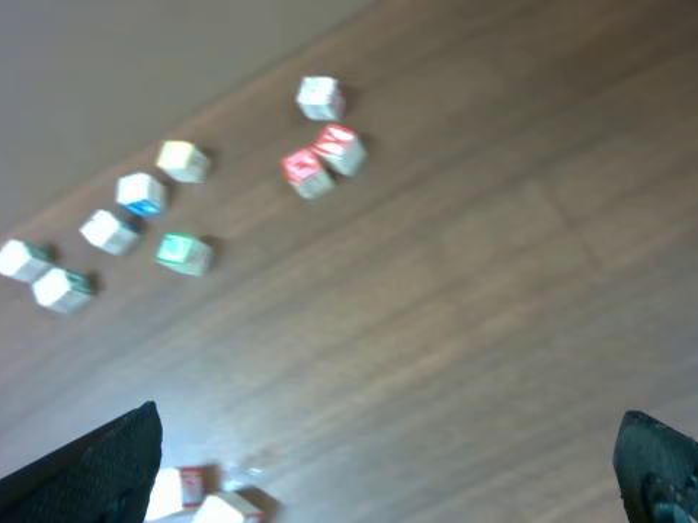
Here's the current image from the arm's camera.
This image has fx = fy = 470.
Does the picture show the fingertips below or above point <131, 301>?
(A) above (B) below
B
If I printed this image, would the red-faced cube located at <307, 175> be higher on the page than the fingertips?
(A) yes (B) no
A
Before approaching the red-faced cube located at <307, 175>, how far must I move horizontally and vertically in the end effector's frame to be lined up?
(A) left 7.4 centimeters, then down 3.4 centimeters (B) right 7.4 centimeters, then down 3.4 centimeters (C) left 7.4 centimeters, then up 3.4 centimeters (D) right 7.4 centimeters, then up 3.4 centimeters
A
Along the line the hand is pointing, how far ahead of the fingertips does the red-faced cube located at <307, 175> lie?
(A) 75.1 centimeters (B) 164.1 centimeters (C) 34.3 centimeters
C
